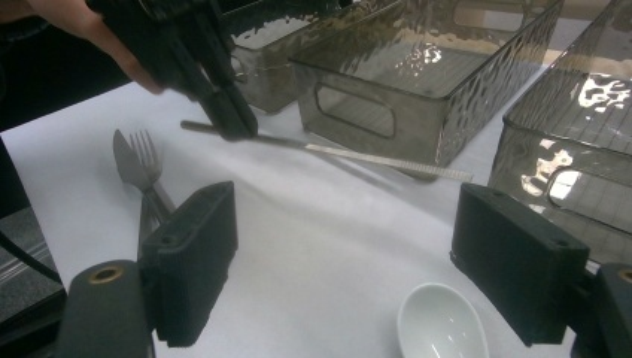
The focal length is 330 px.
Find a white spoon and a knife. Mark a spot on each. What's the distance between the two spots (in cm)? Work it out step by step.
White spoon: pixel (440, 327), depth ~ 16.9 cm
Knife: pixel (133, 173), depth ~ 30.4 cm
Difference in the image plane ~ 25.1 cm
Depth difference = 30.4 - 16.9 = 13.5 cm
Distance = sqrt(difference in the image plane**2 + depth difference**2) = sqrt(25.1**2 + 13.5**2) = 28.5 cm
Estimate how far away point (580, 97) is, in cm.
31.9
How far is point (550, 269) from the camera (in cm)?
6.4
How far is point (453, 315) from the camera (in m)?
0.17
